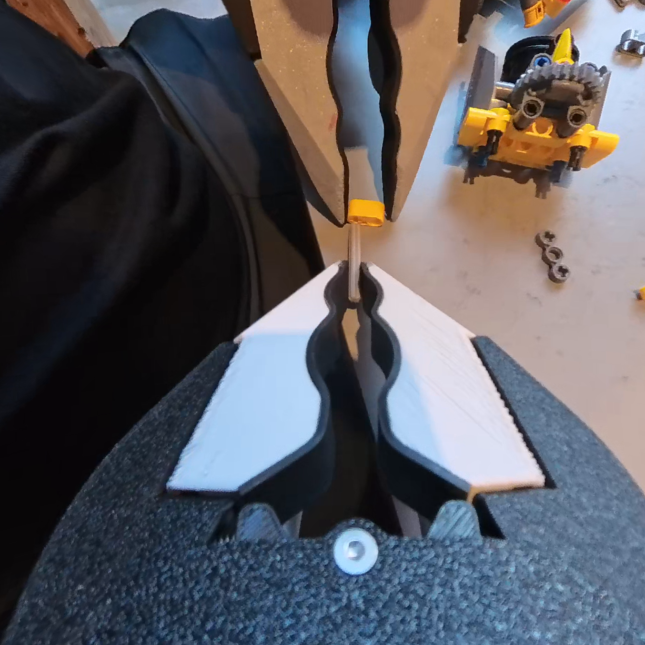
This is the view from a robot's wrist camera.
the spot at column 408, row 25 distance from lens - 11.4 cm
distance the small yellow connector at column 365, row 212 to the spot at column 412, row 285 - 3.6 cm
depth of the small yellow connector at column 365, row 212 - 15.5 cm
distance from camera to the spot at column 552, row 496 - 6.1 cm
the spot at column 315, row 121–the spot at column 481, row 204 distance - 8.2 cm
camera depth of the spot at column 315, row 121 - 12.7 cm
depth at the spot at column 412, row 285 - 15.3 cm
